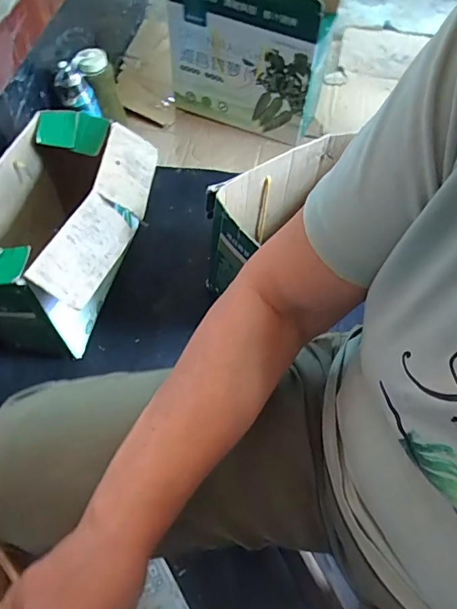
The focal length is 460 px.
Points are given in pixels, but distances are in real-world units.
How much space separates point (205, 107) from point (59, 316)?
67.0cm

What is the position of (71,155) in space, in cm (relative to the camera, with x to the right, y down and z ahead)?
(-27.6, -26.3, 81.2)

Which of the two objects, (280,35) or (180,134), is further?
(180,134)

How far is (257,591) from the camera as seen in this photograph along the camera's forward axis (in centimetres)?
65.1

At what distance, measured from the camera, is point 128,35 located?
4.412 feet

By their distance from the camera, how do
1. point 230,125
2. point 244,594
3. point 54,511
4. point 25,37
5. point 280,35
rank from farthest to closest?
point 230,125 > point 280,35 > point 25,37 > point 244,594 > point 54,511

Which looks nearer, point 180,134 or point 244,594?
point 244,594

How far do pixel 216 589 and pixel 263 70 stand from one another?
98.4 centimetres

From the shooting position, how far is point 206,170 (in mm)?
1115

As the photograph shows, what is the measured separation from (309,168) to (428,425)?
609mm

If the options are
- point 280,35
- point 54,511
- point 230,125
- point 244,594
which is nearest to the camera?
point 54,511

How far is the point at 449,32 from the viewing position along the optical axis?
0.695ft

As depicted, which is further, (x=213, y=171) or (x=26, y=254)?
(x=213, y=171)

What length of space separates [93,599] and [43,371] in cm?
57.9

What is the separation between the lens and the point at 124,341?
85.8 centimetres

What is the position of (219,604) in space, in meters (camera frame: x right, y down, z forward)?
(-0.013, 0.412, 0.648)

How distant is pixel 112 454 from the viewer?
1.179 ft

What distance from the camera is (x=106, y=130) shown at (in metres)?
0.80

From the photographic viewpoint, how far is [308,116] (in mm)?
1152

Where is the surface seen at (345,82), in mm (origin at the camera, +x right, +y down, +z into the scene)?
(316, -599, 1235)

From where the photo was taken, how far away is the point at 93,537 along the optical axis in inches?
12.90

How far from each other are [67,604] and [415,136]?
1.182 ft

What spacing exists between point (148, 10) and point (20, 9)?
0.85 m
